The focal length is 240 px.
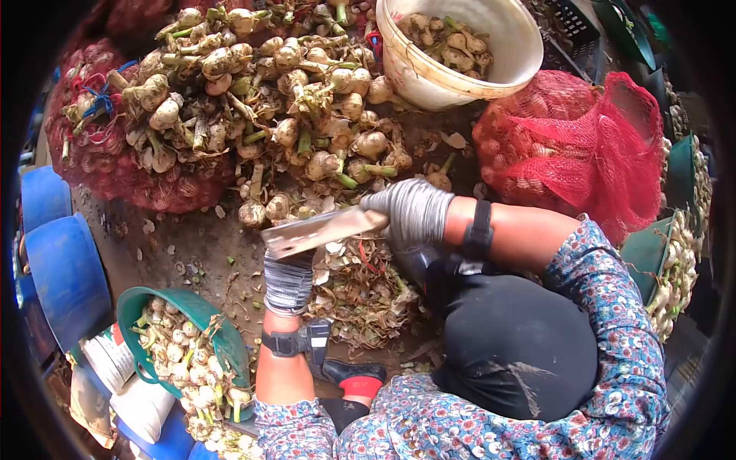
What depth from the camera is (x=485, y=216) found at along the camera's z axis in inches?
10.39

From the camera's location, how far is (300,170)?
0.48 metres

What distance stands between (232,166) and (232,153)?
3.1 centimetres

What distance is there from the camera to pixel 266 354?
27.7 centimetres

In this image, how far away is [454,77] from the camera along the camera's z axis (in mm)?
233

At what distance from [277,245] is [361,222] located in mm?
111

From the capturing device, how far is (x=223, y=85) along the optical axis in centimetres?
26.5

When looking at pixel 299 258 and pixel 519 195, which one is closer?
pixel 299 258

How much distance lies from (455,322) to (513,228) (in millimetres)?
134

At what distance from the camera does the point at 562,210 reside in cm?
31.8

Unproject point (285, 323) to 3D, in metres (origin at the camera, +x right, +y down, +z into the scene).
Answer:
(-0.112, 0.118, 0.282)

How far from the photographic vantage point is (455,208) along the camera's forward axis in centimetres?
28.3

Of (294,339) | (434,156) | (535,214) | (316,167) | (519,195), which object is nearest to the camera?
(535,214)

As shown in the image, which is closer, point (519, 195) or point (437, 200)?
point (437, 200)

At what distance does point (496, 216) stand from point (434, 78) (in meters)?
0.20

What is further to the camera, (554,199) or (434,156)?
(434,156)

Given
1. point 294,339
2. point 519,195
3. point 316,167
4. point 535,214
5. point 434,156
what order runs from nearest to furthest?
point 535,214 → point 294,339 → point 519,195 → point 316,167 → point 434,156

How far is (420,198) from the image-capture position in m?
0.29

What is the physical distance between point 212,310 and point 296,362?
0.39 m

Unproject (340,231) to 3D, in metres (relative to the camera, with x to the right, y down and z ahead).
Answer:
(-0.036, -0.004, 0.288)

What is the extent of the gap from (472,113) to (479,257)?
351mm

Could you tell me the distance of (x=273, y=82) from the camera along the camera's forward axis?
1.206 feet

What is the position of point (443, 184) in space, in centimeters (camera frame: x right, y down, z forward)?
(14.9, -10.1, 45.5)
